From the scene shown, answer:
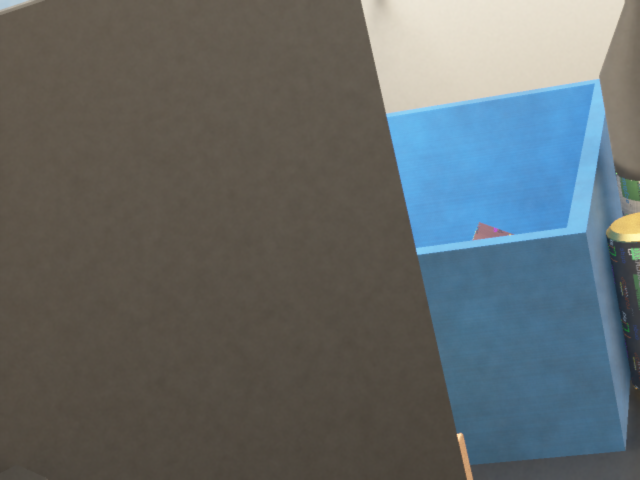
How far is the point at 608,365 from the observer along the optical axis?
103.5cm

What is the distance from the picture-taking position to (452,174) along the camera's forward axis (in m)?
1.419

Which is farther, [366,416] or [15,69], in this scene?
[366,416]

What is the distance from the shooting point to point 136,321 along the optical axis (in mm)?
623

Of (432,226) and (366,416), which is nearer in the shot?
(366,416)

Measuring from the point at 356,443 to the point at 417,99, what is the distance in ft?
4.828

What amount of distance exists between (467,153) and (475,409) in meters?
0.396

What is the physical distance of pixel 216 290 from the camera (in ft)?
2.128

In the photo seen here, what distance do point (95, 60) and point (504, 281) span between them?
1.625 feet

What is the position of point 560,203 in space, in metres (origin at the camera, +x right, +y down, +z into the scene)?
(0.230, -0.035, 1.405)

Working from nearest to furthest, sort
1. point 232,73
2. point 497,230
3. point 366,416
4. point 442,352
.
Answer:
point 232,73
point 366,416
point 442,352
point 497,230

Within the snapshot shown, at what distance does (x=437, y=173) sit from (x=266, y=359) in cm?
77.3

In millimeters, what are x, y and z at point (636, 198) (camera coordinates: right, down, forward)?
(243, -32, 1130)

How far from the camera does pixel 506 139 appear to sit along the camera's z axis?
1394 millimetres

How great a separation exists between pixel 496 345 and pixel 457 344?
0.092 feet

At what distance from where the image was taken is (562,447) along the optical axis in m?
1.067

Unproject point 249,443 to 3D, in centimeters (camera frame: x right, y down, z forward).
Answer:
(-3.2, 9.3, 67.0)

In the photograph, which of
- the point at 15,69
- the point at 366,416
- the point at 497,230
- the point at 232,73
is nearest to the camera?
the point at 15,69

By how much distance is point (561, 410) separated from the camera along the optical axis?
3.464 ft

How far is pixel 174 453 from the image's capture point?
0.643 metres

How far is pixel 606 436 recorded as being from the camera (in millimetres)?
1055

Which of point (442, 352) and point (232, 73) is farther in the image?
point (442, 352)

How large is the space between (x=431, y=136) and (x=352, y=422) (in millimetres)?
730
